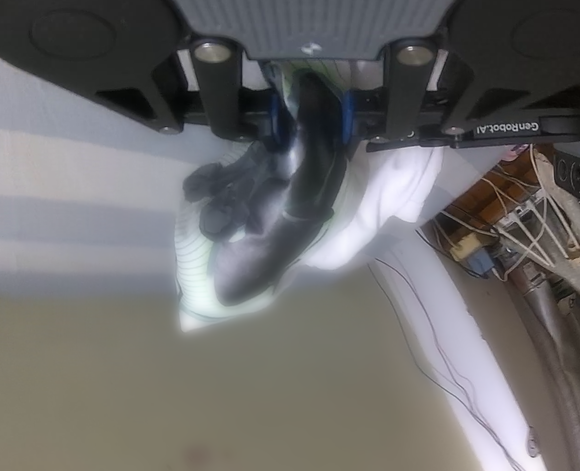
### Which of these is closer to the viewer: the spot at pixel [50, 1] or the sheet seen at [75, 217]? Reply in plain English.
Pretty sure it's the spot at pixel [50, 1].

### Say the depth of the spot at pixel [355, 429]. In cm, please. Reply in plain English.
38.5 centimetres, roughly.

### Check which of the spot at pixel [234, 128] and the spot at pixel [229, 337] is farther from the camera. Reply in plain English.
The spot at pixel [229, 337] is the farther one.

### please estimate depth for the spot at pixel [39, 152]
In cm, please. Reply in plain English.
Close to 15.8 centimetres.

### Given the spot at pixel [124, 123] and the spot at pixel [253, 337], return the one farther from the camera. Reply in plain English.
It's the spot at pixel [253, 337].

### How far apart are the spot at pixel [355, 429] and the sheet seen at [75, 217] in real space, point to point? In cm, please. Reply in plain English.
That's roughly 39.6 centimetres.

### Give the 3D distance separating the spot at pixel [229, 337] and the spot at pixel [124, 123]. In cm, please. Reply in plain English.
The distance is about 27.4 centimetres.

